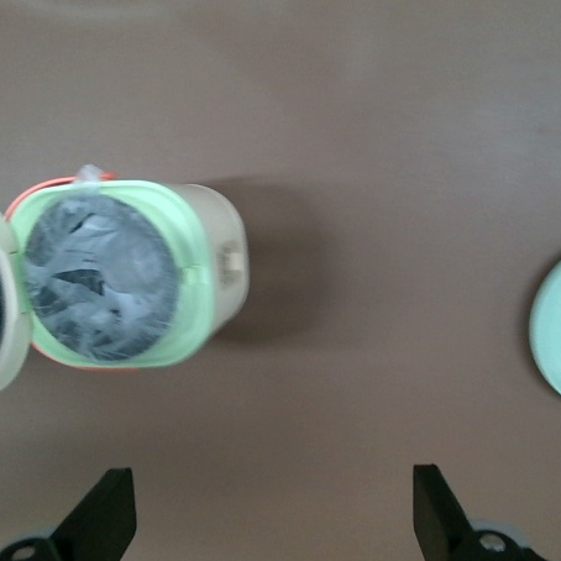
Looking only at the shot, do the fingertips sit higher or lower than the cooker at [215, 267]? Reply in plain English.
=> In the shot, the fingertips appear lower than the cooker at [215, 267].
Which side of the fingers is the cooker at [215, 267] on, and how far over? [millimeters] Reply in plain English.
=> The lateral move that lines the hand up with the cooker at [215, 267] is 72 millimeters left.
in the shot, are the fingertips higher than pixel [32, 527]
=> Yes.
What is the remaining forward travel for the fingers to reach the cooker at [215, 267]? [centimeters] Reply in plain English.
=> For the fingertips to be even with the cooker at [215, 267], the arm must advance 26.6 centimeters.
